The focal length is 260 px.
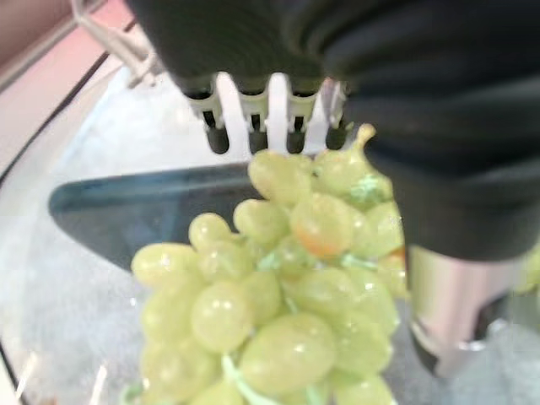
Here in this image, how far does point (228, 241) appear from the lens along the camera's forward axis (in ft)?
0.372

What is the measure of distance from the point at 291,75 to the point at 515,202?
0.217 ft

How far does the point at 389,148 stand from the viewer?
56 mm

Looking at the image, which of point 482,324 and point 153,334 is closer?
point 482,324

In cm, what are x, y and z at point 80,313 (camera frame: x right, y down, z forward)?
(-14.5, 7.1, 19.3)

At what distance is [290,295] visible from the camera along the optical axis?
0.096 m

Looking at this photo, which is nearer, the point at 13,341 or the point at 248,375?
the point at 248,375

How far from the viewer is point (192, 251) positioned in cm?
12.9

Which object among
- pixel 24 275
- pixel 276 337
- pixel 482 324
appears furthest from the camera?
pixel 24 275

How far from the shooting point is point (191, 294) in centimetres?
10.6

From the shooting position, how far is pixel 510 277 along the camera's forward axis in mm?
53

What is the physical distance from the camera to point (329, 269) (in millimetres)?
95

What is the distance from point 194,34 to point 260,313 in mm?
86

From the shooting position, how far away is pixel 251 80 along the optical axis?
0.081 m

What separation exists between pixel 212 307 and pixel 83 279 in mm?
178

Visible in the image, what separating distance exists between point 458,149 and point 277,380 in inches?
3.06

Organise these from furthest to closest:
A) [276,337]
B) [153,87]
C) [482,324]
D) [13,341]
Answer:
[153,87] → [13,341] → [276,337] → [482,324]

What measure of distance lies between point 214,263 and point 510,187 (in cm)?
9.2

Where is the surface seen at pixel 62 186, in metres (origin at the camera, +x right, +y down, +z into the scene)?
(-0.218, -0.031, 0.267)

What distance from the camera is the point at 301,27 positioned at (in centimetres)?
5.2

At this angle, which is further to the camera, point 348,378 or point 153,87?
point 153,87

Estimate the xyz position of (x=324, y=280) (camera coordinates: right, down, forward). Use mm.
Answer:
(17, 22, 91)

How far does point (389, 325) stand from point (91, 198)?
0.268 m
